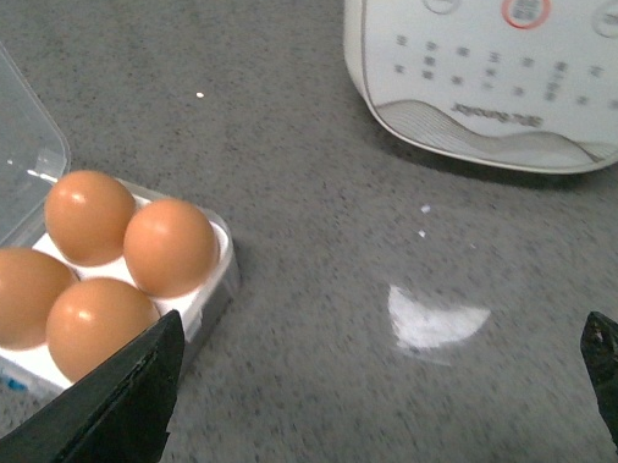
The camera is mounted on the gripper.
How far away does the egg at pixel [11, 287] sit from the point where this was shot in inches? 7.9
Side offset from my fingertips to the egg at pixel [11, 287] in inches? left: 5.6
